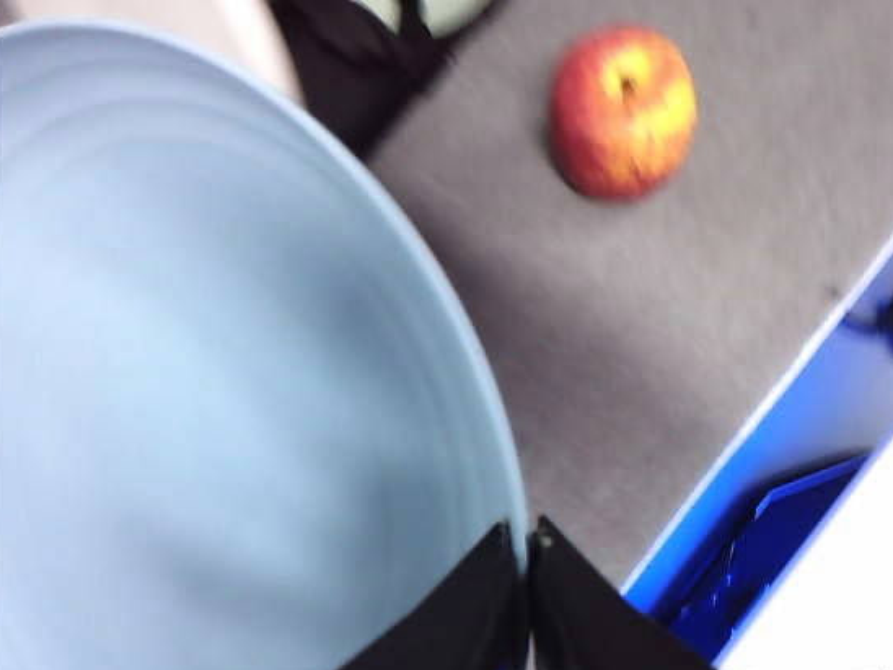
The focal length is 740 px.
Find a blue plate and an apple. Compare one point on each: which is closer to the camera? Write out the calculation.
Blue plate: at (253, 439), depth ≈ 17.2 cm
Apple: at (621, 90), depth ≈ 33.5 cm
Depths: 17.2 < 33.5
Closer to the camera: blue plate
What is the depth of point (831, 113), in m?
0.377
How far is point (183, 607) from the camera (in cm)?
18.7
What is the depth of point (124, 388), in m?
0.177
